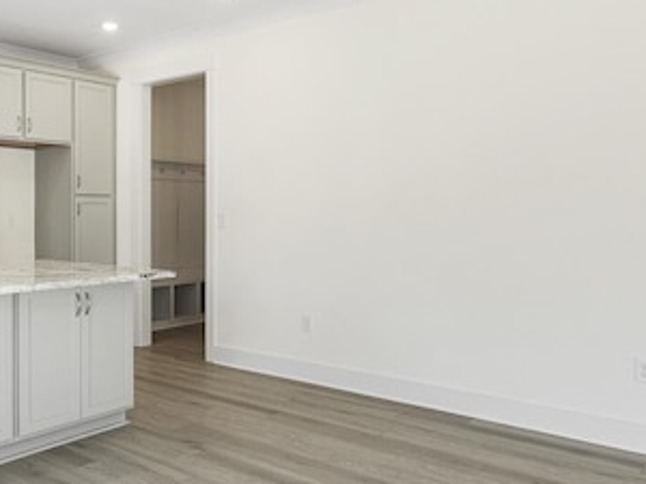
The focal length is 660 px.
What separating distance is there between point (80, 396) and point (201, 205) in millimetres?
3984

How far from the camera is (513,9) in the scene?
3974 mm

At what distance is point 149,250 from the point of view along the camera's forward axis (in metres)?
5.84

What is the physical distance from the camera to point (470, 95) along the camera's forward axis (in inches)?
163

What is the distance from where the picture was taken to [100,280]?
313 centimetres

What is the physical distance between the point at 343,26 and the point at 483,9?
96cm

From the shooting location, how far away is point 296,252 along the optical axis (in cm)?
488

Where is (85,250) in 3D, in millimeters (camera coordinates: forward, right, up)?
(5536, -2094, -75)

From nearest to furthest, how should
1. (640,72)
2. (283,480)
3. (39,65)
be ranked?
(283,480)
(640,72)
(39,65)

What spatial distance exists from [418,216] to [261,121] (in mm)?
1457

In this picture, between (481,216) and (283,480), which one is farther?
(481,216)

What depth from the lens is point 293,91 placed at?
484 cm

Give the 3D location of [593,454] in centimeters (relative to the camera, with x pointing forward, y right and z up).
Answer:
(365, 131, -106)

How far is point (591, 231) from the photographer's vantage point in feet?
12.5

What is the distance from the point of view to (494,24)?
4038mm

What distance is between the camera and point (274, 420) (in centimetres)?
395

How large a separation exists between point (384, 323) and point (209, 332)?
1.57 meters

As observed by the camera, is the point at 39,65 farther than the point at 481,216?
Yes

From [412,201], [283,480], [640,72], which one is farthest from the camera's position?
[412,201]

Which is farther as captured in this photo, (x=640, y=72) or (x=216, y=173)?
(x=216, y=173)

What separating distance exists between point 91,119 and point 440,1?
3.13 m

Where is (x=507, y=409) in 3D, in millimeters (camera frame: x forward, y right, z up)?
(4073, 1014, -956)

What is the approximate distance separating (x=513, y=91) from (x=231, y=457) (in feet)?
8.40
